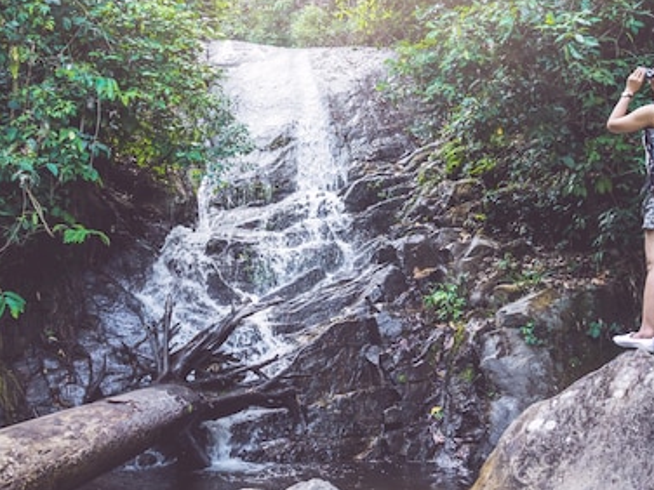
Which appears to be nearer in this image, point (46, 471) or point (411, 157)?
point (46, 471)

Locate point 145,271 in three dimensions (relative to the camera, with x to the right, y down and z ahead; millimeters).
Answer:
(-2782, 400, 9805)

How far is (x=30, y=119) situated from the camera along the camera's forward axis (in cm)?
600

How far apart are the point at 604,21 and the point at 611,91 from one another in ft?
2.34

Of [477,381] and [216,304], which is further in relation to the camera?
[216,304]

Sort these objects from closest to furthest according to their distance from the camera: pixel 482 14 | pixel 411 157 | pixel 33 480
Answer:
pixel 33 480 → pixel 482 14 → pixel 411 157

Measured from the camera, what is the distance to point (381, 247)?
9243mm

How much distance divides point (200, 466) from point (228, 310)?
279 cm

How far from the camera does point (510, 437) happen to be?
11.5 feet

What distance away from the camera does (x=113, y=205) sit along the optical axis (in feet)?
32.4

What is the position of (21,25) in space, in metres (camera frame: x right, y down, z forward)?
(-2.91, -2.10, 5.97)

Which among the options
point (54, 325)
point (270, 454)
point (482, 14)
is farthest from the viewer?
point (54, 325)

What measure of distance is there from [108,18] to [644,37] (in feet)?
19.5

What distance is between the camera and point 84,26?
6.57m

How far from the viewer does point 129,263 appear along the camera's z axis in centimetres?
979

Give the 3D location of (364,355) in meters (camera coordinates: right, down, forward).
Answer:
(0.46, 1.34, 7.77)

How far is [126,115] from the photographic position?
7.26 metres

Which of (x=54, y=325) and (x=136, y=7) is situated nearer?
(x=136, y=7)

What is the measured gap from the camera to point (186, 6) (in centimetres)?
835

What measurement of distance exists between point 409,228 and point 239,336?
2.93 metres

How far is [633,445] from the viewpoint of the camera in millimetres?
2927

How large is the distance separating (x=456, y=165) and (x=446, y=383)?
148 inches

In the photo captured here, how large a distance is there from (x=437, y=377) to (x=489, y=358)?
867 mm
